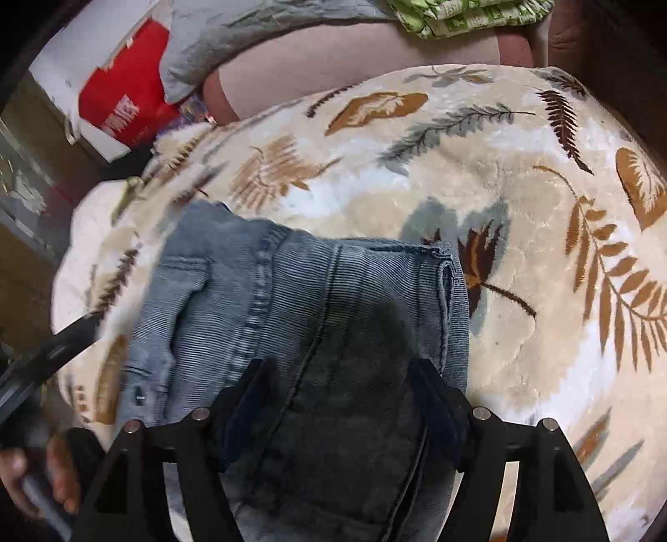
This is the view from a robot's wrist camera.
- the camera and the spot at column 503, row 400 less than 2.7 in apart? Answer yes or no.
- no
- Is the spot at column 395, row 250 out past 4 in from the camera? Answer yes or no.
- yes
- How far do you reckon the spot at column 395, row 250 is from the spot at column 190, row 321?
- 5.0 in
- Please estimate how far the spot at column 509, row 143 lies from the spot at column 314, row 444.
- 11.0 in
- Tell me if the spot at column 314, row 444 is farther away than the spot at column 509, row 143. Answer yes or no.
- no
